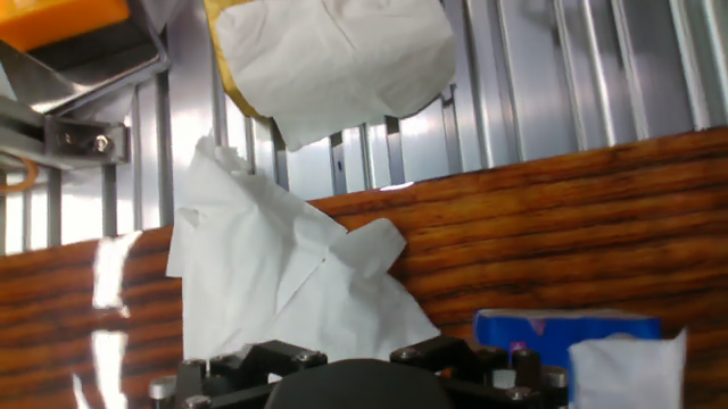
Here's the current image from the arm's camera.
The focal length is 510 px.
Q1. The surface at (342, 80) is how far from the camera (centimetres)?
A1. 30.9 cm

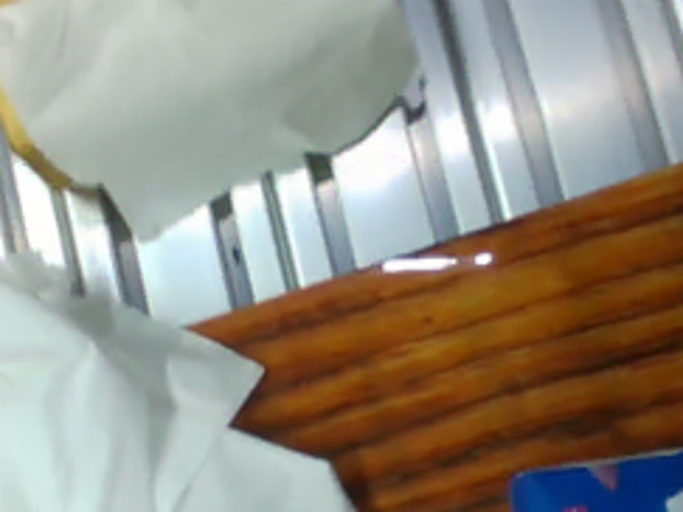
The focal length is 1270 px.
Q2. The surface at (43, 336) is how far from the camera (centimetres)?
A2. 42.7 cm

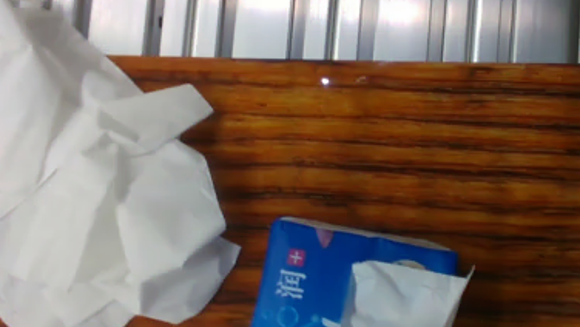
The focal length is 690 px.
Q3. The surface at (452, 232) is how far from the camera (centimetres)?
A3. 37.6 cm

